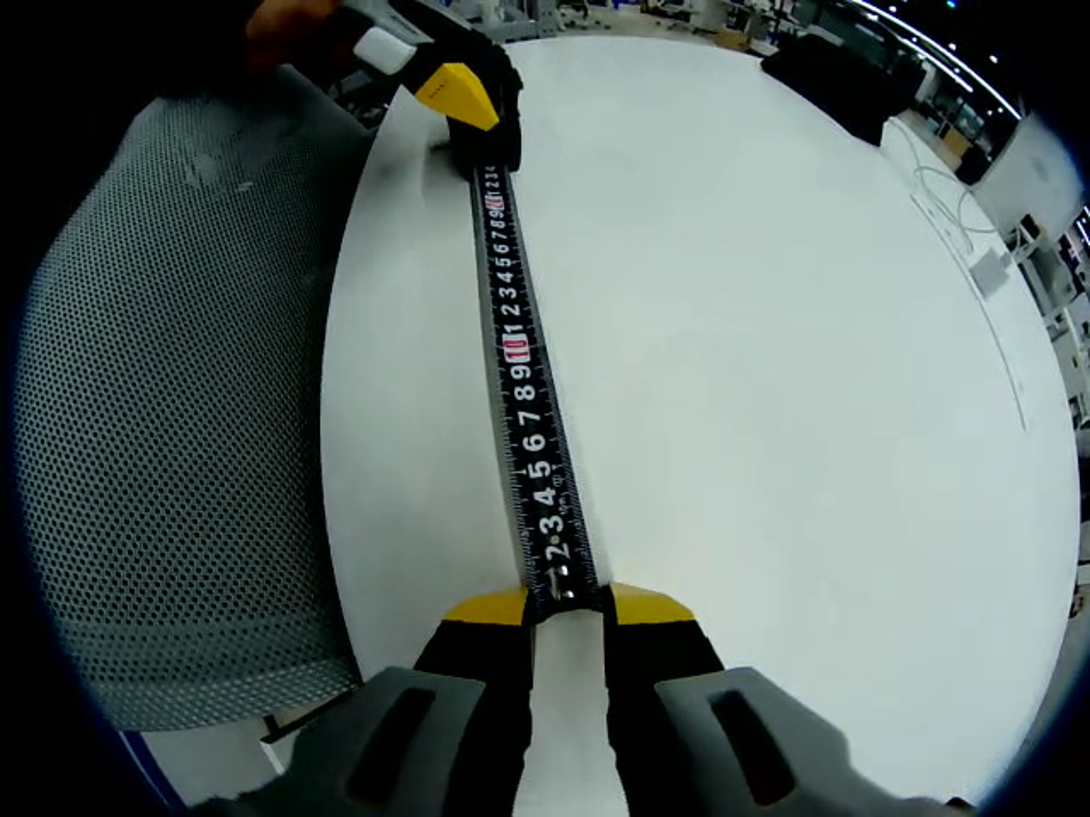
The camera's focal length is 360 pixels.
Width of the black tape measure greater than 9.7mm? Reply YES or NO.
YES
